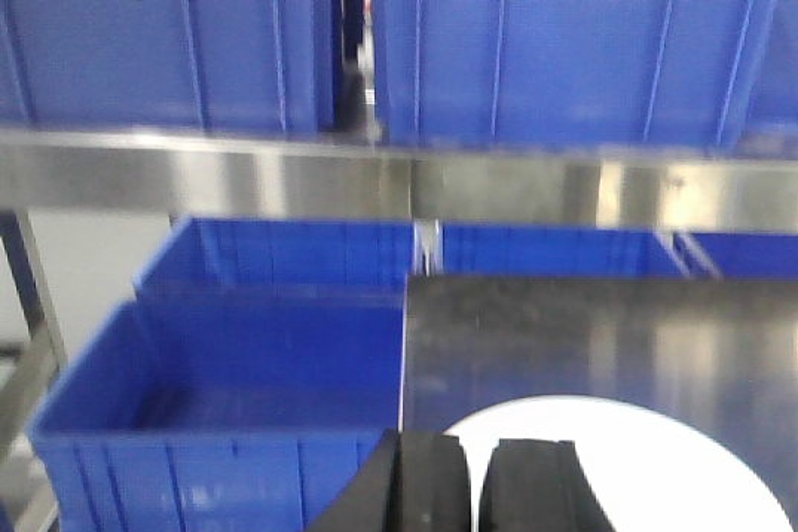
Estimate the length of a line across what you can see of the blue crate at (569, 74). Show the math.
True span ≈ 32.7 cm
Opposite edges: (376, 74), (757, 74)
Span in pixels = 757 − 376 = 381 px
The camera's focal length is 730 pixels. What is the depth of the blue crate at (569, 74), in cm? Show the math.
Distance = focal length × true span / span in pixels = 730 × 32.7 / 381 = 62.7 cm
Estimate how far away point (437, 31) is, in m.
0.61
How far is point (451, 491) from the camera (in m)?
0.10
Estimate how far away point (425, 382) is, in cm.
47.9
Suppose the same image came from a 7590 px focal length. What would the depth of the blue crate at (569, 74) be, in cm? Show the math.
Distance = focal length × true span / span in pixels = 7590 × 32.7 / 381 = 651.4 cm
